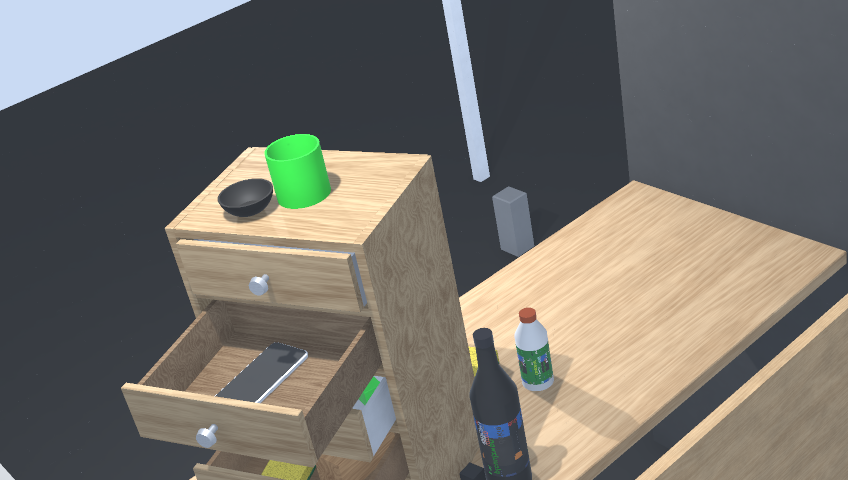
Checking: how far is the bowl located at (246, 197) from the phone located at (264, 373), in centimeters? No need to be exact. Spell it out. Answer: Twenty-six centimetres.
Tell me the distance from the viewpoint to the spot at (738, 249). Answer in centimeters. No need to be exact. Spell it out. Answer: Two hundred thirty-one centimetres.
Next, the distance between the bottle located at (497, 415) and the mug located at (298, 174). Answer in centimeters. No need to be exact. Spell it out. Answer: Forty-nine centimetres.
